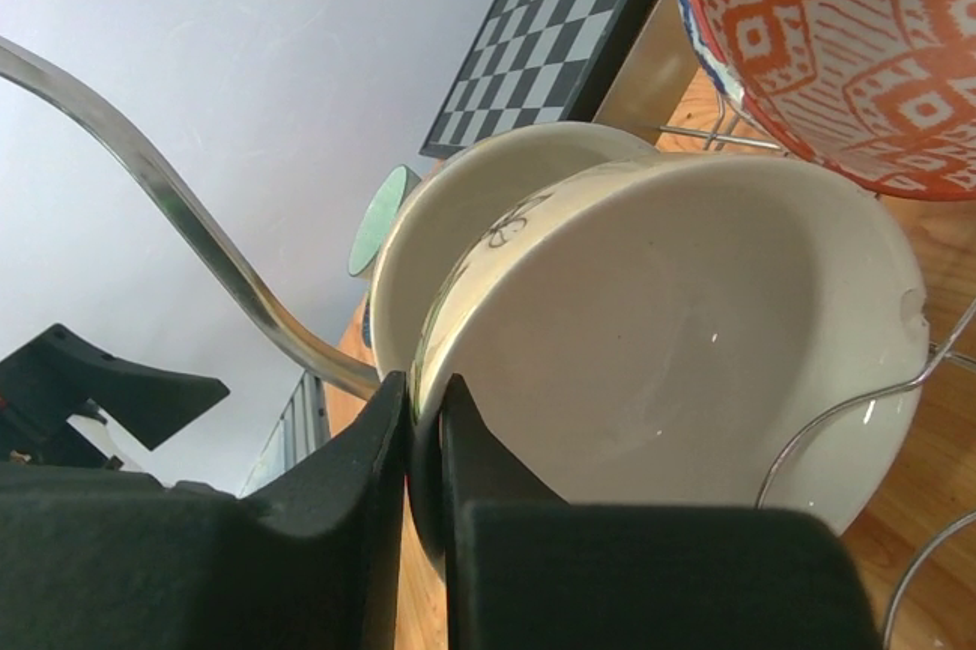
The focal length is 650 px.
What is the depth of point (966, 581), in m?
0.158
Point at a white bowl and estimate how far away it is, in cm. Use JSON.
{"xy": [689, 306], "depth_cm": 17.3}
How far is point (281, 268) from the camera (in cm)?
76.4
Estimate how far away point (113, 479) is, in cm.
30.9
